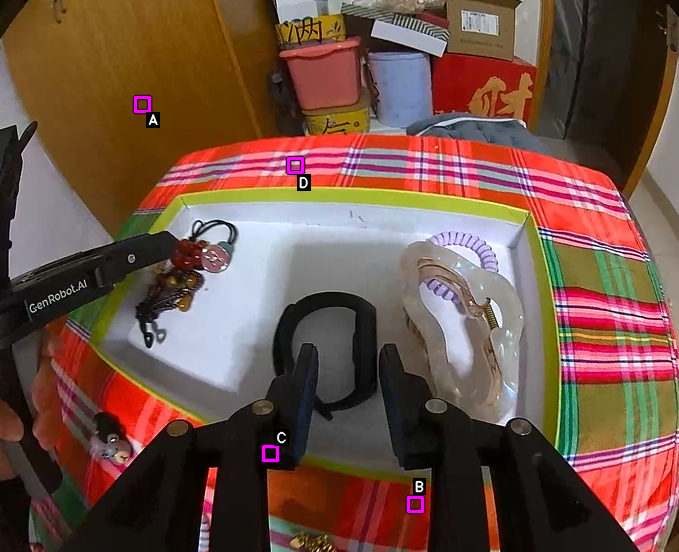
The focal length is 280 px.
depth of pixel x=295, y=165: 0.26 m
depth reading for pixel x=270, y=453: 0.06 m
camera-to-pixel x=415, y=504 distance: 0.10 m
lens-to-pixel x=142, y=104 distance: 0.47 m
